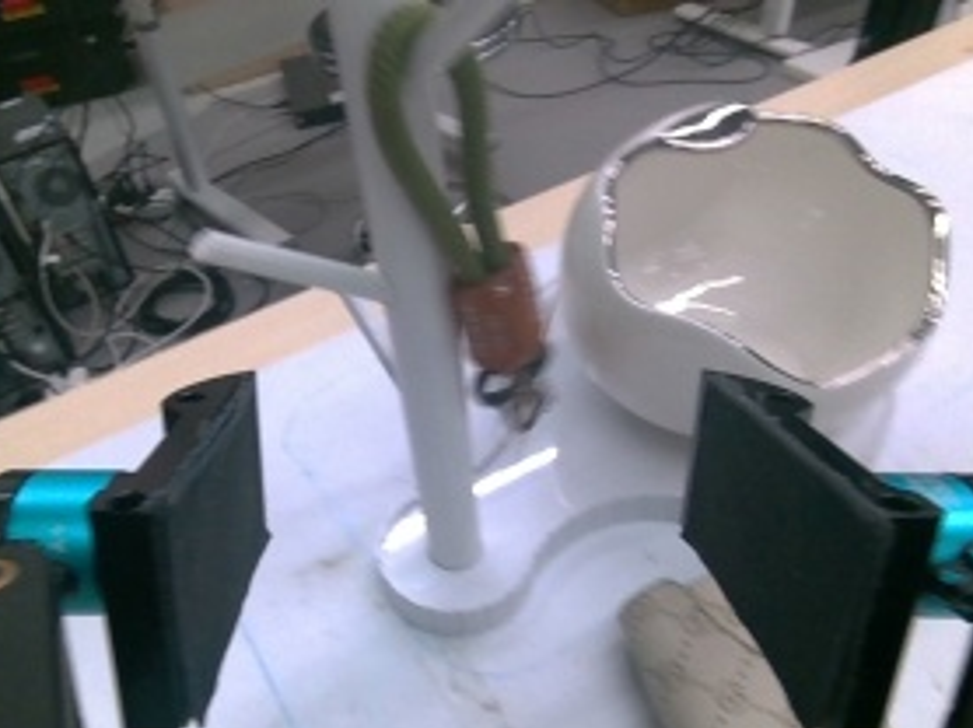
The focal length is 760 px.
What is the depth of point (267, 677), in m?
0.270
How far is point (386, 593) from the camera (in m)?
0.281
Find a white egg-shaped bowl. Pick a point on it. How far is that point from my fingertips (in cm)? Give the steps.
Where the fingertips would meet: pixel (474, 470), depth: about 11.4 cm
White egg-shaped bowl: pixel (757, 246), depth: about 33.0 cm
Ahead = object depth - fingertip depth = 33.0 - 11.4 = 21.6 cm
Right of the fingertips: about 14.2 cm
Down from the fingertips: about -8.3 cm
Total distance = sqrt(ahead^2 + right^2 + down^2) = sqrt(21.6^2 + 14.2^2 + (-8.3)^2) = 27.1 cm
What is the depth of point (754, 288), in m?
0.326
